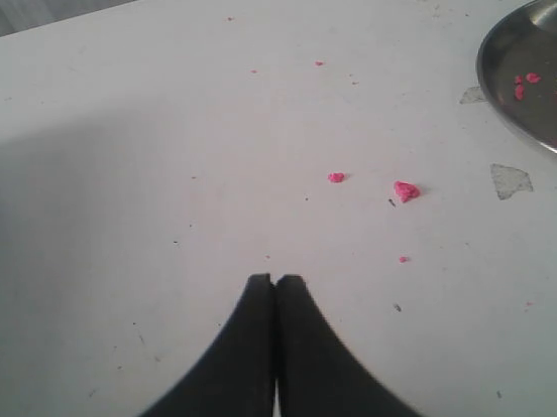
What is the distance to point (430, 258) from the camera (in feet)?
0.924

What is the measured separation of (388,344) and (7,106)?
442mm

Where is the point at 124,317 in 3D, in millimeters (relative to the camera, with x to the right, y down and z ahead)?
(-88, 63, 289)

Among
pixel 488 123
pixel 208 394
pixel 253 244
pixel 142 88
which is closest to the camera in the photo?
pixel 208 394

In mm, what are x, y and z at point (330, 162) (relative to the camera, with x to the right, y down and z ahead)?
(37, -33, 350)

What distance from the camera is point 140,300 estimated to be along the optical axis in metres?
0.296

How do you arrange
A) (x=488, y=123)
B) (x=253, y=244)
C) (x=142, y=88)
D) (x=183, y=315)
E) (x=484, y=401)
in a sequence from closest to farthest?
(x=484, y=401), (x=183, y=315), (x=253, y=244), (x=488, y=123), (x=142, y=88)

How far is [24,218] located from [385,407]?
36.0 centimetres

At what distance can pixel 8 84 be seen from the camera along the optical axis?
20.84 inches

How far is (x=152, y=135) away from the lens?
0.413m

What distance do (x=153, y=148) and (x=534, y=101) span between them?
286 millimetres

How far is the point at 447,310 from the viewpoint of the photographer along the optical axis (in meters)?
0.258

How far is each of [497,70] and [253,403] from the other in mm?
376

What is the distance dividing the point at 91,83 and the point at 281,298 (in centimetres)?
46.1

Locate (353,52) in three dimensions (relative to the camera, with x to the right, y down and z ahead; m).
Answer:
(0.068, -0.142, 0.447)

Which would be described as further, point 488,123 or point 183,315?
point 488,123

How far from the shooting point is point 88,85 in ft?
1.621

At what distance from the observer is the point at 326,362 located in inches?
3.18

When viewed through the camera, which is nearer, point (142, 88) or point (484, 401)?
point (484, 401)

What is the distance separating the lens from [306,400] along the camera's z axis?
0.070 metres

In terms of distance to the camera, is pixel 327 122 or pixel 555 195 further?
pixel 327 122

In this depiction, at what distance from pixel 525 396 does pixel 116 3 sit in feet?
2.378

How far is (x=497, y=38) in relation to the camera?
1.282ft
